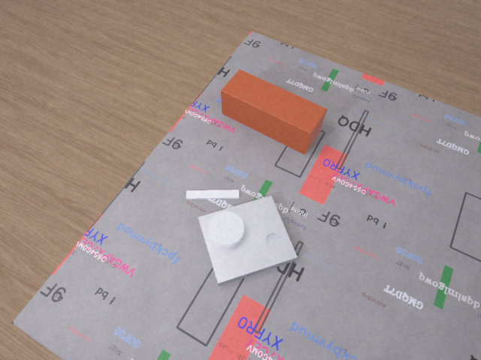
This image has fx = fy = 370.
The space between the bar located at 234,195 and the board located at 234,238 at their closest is 1.7 centimetres.
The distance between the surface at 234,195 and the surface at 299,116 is 15.7 centimetres.
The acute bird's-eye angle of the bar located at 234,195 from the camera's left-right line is 1°.
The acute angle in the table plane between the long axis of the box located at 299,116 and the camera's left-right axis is 32°.
